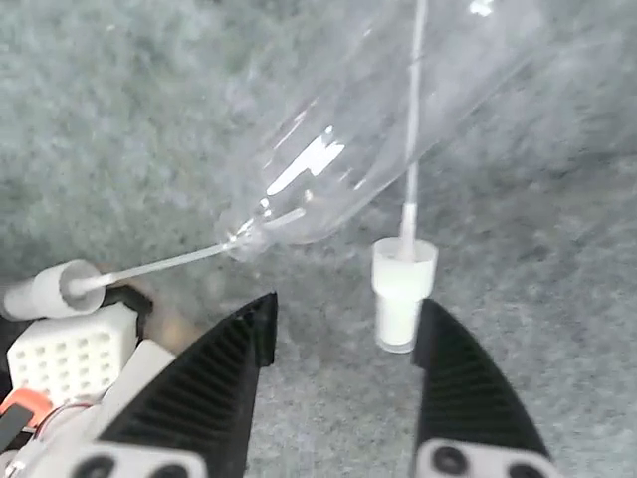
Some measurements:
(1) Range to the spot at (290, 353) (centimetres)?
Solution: Its depth is about 20.8 centimetres.
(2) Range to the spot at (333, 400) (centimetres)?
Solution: Its depth is about 22.0 centimetres.
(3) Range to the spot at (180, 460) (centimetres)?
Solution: Its depth is about 7.4 centimetres.
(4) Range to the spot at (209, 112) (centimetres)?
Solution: Its depth is about 16.1 centimetres.
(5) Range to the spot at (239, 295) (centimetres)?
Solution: Its depth is about 19.6 centimetres.
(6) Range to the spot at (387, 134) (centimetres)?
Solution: Its depth is about 16.1 centimetres.
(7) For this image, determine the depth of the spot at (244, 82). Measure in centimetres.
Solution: The camera is 15.6 centimetres from the spot at (244, 82).
